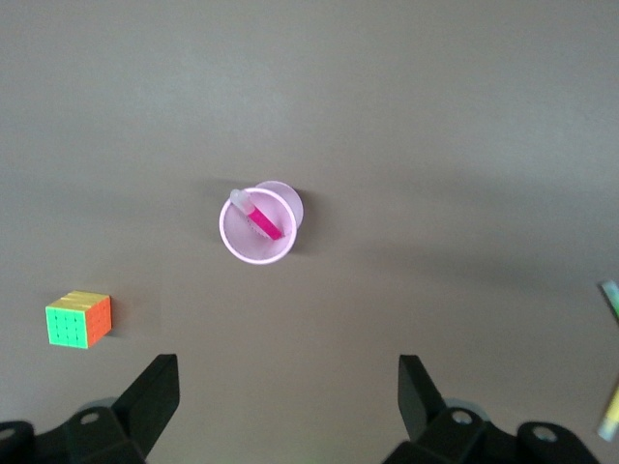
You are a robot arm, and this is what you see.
distant one of the point at (x=534, y=70), the colour cube seen at (x=79, y=320)	the colour cube seen at (x=79, y=320)
the point at (x=372, y=321) distance from viewpoint	554mm
which nearer the point at (x=186, y=315) vs the point at (x=244, y=236)	the point at (x=244, y=236)
distance camera to the point at (x=133, y=125)	512mm
sensor-to-point at (x=390, y=333) distance	556mm
sensor-to-point at (x=352, y=167) distance	500mm
